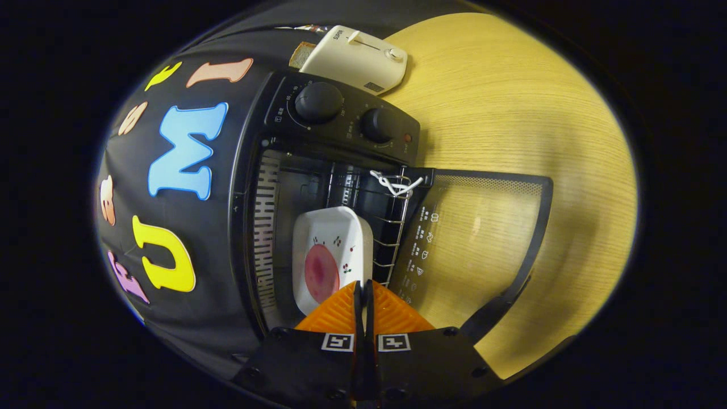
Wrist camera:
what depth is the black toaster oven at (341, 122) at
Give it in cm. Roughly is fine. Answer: That's 14 cm.
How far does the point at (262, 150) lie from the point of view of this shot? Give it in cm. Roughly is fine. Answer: I'd estimate 12 cm.
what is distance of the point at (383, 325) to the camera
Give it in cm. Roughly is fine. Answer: Roughly 8 cm from the viewpoint.
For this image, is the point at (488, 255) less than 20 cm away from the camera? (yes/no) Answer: Yes
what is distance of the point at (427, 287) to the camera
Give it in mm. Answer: I'd estimate 183 mm.
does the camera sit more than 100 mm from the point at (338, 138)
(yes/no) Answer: Yes
